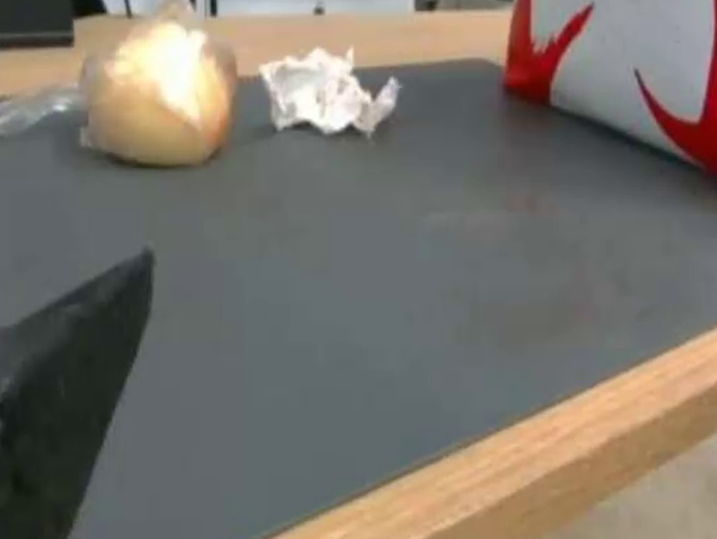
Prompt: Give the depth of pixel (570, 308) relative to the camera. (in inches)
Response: 11.5 inches

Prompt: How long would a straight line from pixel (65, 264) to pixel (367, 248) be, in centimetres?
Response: 13.5 centimetres

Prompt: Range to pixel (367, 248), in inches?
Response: 12.8 inches

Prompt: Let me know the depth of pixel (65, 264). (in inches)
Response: 11.5 inches

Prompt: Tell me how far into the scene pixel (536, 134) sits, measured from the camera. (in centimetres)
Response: 49.7 centimetres

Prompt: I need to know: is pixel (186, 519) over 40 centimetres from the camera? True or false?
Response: false

